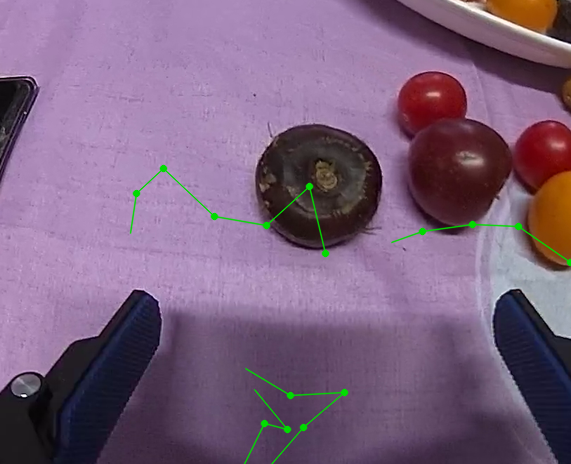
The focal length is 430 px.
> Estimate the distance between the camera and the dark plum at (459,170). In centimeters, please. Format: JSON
{"value_cm": 13}
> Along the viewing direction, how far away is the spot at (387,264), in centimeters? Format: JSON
{"value_cm": 15}
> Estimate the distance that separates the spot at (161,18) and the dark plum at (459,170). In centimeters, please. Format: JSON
{"value_cm": 16}
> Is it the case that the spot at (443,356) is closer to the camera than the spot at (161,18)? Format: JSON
{"value": true}
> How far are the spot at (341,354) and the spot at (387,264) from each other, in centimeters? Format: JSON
{"value_cm": 4}
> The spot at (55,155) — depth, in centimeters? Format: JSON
{"value_cm": 16}
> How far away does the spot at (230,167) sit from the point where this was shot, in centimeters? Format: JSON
{"value_cm": 16}
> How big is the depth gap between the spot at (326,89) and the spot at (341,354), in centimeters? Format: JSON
{"value_cm": 5}
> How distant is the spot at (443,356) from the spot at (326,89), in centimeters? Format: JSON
{"value_cm": 12}
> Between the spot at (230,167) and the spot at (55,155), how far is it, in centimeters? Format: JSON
{"value_cm": 7}
